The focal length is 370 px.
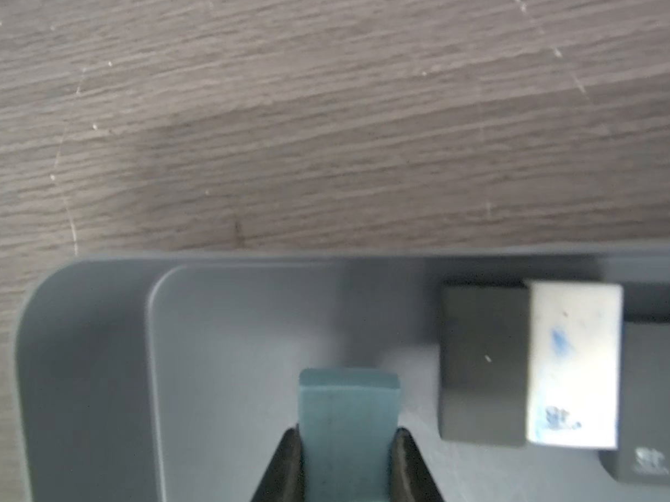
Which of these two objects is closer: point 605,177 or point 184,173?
point 605,177

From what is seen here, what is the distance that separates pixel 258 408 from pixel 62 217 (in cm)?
9.7

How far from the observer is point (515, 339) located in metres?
0.11

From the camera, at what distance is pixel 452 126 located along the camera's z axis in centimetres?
11.1

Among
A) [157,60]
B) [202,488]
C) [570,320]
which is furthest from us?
[202,488]

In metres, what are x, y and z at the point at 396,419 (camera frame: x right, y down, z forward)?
(0.014, 0.035, 0.083)

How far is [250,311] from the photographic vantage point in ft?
0.43

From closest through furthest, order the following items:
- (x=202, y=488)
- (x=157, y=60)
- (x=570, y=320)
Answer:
(x=570, y=320)
(x=157, y=60)
(x=202, y=488)

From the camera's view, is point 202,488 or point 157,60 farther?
point 202,488

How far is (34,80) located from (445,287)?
0.16 meters

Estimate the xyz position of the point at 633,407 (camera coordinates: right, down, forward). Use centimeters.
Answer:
(8.8, 4.3, 10.5)

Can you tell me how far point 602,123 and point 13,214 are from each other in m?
0.20

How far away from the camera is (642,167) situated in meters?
0.10

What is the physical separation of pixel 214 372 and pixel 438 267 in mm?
87

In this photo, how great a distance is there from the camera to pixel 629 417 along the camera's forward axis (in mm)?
106

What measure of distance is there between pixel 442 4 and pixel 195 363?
140mm

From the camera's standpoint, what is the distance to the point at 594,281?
110 mm

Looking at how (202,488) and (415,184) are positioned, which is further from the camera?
(202,488)

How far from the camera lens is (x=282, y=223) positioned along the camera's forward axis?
0.413ft

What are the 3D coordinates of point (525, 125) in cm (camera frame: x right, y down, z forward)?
(5.8, -3.6, 10.8)

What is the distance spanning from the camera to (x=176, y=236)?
0.13 meters

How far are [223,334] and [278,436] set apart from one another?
3.9cm

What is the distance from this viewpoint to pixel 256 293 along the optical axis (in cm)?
13.0
